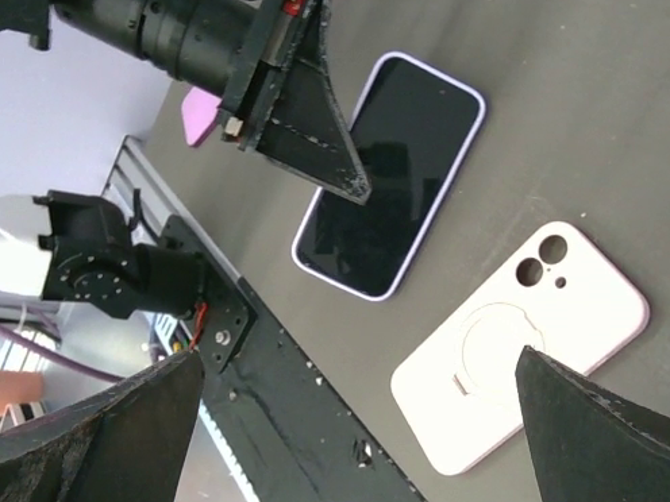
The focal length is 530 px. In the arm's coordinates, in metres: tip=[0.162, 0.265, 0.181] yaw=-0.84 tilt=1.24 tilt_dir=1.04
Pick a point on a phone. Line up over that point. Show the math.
Phone: pixel (416, 122)
Spot straight below the gripper: (575, 391)
Offset right in the image ≈ -0.074 m
Offset up in the image ≈ 0.169 m
Image right, in the arm's axes = (cos(yaw), sin(yaw)) = (cos(-0.84), sin(-0.84)) = (0.667, -0.745)
Image up, in the arm's axes = (-sin(yaw), cos(yaw)) = (0.745, 0.667)
Move = offset right · image right + offset up · image up = -0.074 · (0.667, -0.745) + 0.169 · (0.745, 0.667) = (0.077, 0.168) m
New position = tip + move = (0.162, 0.265) + (0.077, 0.168) = (0.239, 0.433) m
Distance to move = √(0.077² + 0.168²) = 0.185 m
Lined up already (within 0.02 m)? 0.185 ≥ 0.02, so no
